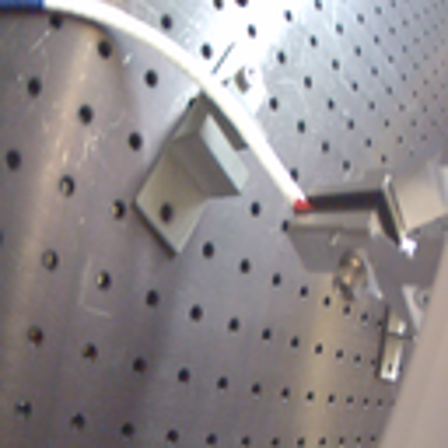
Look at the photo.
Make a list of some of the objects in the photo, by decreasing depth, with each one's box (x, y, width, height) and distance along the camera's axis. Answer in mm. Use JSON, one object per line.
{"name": "small metal latch", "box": [378, 308, 28, 74], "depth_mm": 264}
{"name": "metal angle bracket", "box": [136, 98, 112, 154], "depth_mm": 159}

